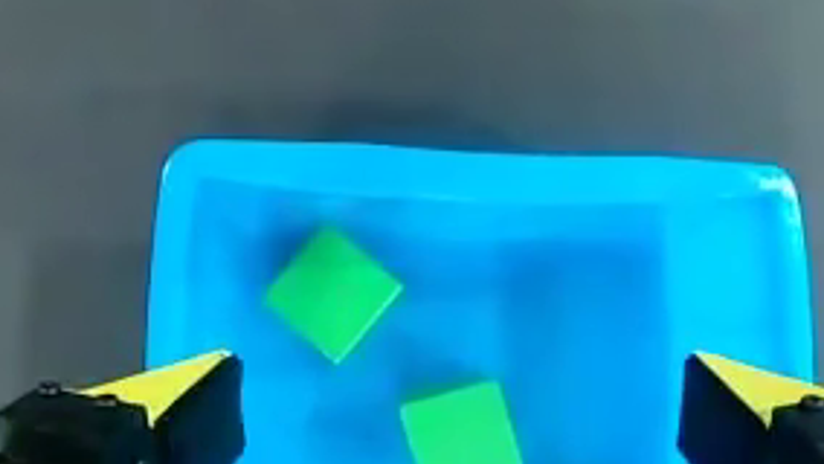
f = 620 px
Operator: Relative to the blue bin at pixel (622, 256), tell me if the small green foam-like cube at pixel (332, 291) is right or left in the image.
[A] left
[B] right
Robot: A
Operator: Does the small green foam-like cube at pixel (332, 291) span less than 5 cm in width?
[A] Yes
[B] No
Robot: A
